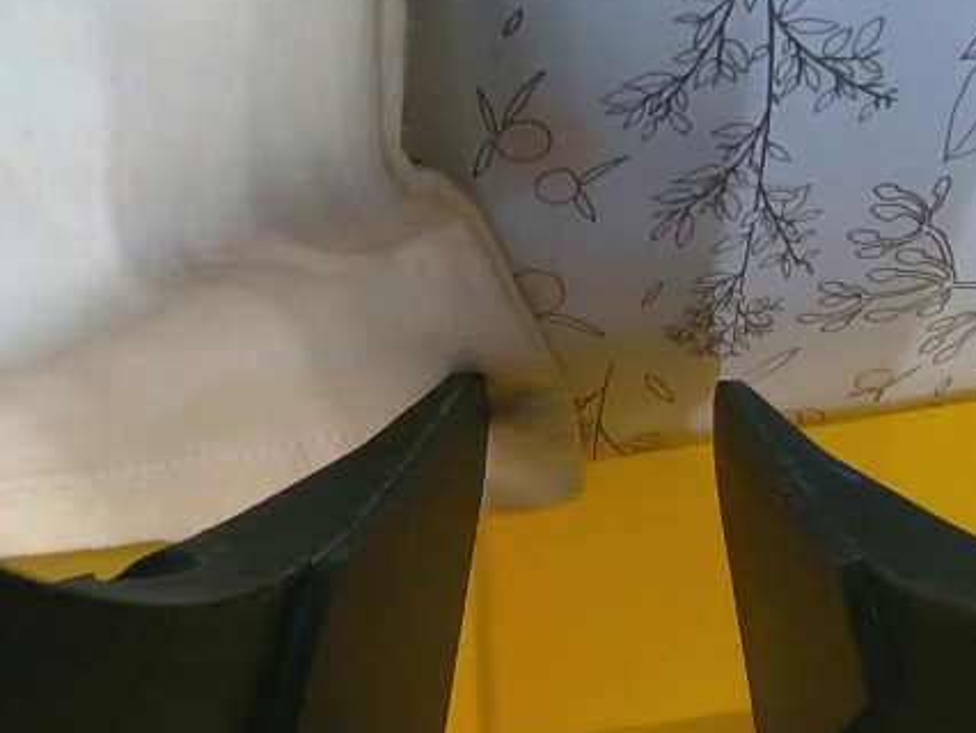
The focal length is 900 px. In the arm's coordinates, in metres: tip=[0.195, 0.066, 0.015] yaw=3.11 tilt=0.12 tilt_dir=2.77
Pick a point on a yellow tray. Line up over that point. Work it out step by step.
Yellow tray: pixel (601, 706)
Going straight down, the gripper lands at: (594, 374)
Offset right in the picture ≈ -0.004 m
Offset up in the picture ≈ -0.018 m
Picture right, in the arm's axes = (cos(yaw), sin(yaw)) = (cos(3.11), sin(3.11)) = (-1.000, 0.032)
Picture up, in the arm's axes = (-sin(yaw), cos(yaw)) = (-0.032, -1.000)
Move = offset right × picture right + offset up × picture up = -0.004 × (-1.000, 0.032) + (-0.018) × (-0.032, -1.000) = (0.005, 0.018) m
Goal = tip + move = (0.195, 0.066) + (0.005, 0.018) = (0.200, 0.084) m
Length of the move = √(0.005² + 0.018²) = 0.019 m
Lined up before the move (within 0.02 m)? 0.019 < 0.02, so yes
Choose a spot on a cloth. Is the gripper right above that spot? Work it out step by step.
Cloth: pixel (177, 264)
Going straight down, the gripper lands at: (594, 374)
Offset right in the picture ≈ -0.051 m
Offset up in the picture ≈ 0.047 m
Picture right, in the arm's axes = (cos(yaw), sin(yaw)) = (cos(3.11), sin(3.11)) = (-1.000, 0.032)
Picture up, in the arm's axes = (-sin(yaw), cos(yaw)) = (-0.032, -1.000)
Move = offset right × picture right + offset up × picture up = -0.051 × (-1.000, 0.032) + 0.047 × (-0.032, -1.000) = (0.049, -0.049) m
Goal = tip + move = (0.195, 0.066) + (0.049, -0.049) = (0.244, 0.017) m
Length of the move = √(0.049² + (-0.049)²) = 0.069 m
Lined up (within 0.02 m)? 0.069 ≥ 0.02, so no
